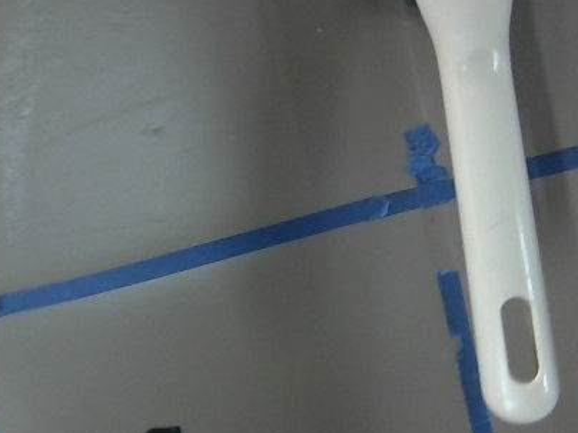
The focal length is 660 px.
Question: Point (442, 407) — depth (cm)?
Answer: Close to 32.2cm.

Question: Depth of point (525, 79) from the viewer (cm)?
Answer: I'd say 27.0cm.

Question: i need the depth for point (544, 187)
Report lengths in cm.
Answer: It's 28.4cm away.

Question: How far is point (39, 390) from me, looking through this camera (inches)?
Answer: It's roughly 13.1in from the lens.

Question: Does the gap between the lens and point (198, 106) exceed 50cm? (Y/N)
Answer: N

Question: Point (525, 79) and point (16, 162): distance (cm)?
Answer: About 22.1cm apart.

